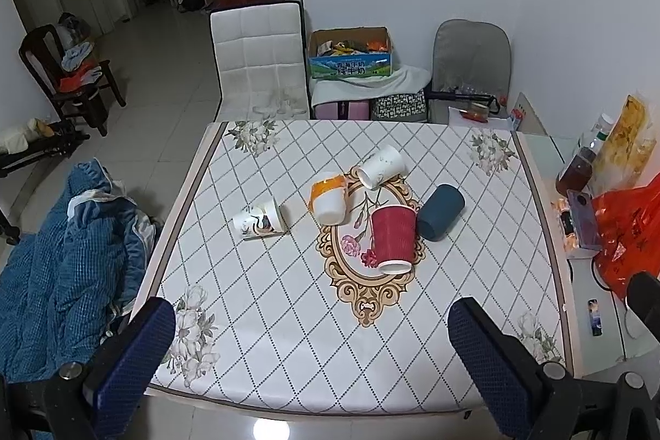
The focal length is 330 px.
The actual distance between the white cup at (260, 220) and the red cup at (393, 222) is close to 0.247 m.
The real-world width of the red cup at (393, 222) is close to 0.077 m.
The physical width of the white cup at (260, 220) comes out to 0.064 m.
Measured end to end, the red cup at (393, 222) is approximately 0.129 m.
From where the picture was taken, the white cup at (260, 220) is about 0.622 m away.
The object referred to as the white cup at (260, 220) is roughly 0.092 m long.
